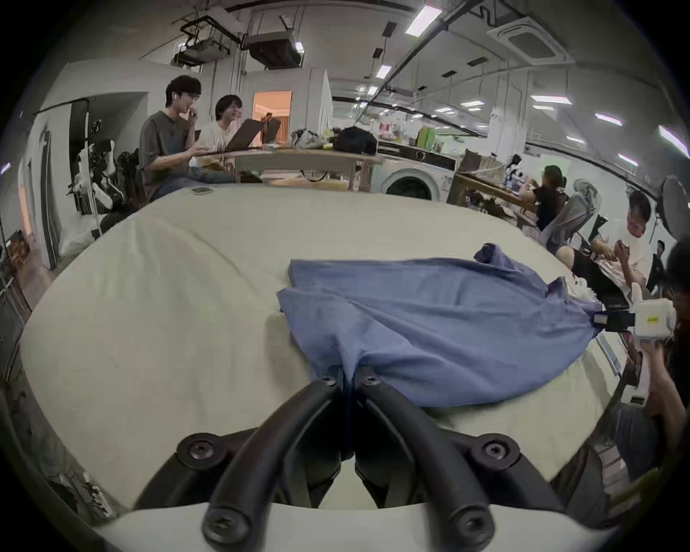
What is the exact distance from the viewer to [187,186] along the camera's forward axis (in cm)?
89.4

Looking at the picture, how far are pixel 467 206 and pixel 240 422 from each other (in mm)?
1795

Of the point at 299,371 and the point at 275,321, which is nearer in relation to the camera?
the point at 299,371

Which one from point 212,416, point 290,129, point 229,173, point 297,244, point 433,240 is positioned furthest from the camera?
point 290,129

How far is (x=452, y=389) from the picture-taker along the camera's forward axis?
0.159 metres

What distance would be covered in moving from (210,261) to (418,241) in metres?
0.497

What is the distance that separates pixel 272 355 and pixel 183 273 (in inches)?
9.62

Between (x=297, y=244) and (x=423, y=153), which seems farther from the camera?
(x=423, y=153)

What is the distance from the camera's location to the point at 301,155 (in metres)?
0.982

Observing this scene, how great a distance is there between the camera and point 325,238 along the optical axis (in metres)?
0.467

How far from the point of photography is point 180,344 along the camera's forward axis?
196 millimetres

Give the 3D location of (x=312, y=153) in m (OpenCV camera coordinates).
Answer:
(-0.177, -0.665, 0.974)

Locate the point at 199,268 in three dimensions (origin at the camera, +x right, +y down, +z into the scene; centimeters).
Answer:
(-26.5, -1.4, 31.2)

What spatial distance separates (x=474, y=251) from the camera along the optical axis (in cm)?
54.1

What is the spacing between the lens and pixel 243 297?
27.8cm

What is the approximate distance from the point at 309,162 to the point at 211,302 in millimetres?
1059

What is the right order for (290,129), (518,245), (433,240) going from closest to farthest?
1. (433,240)
2. (518,245)
3. (290,129)

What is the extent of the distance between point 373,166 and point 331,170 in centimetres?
28.1

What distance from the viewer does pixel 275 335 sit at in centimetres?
23.7

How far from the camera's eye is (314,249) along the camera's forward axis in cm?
41.5

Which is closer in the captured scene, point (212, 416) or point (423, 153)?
point (212, 416)

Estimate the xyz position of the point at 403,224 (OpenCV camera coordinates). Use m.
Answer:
(0.185, -0.170, 0.630)

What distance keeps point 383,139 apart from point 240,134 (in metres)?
0.899
